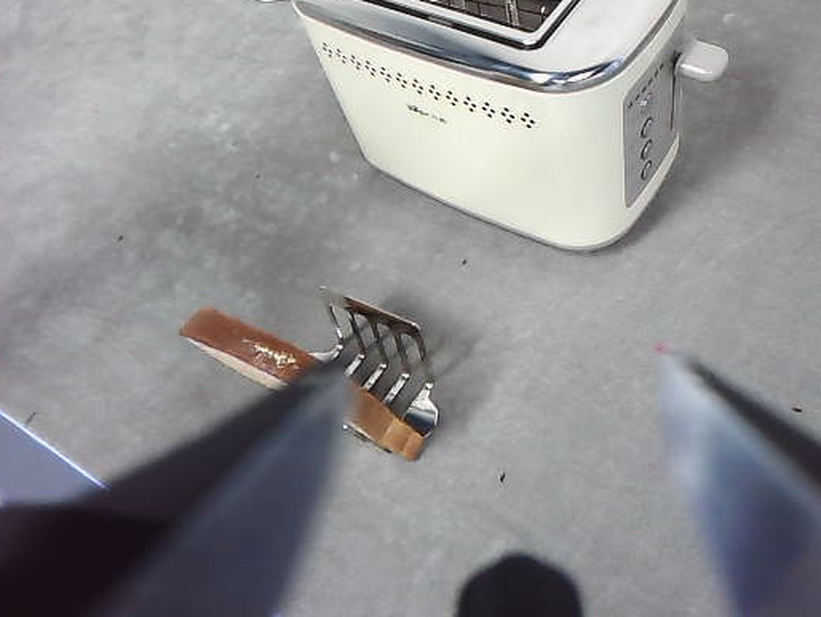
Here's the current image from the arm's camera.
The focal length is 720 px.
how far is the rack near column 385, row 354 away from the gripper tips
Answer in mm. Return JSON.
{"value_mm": 376}
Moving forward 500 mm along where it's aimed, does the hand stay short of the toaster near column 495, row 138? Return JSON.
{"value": false}
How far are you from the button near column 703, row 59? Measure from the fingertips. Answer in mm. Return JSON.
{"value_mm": 360}
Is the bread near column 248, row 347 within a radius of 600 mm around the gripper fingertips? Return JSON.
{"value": true}
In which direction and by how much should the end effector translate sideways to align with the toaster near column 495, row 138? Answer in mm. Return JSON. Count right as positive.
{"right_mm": -7}
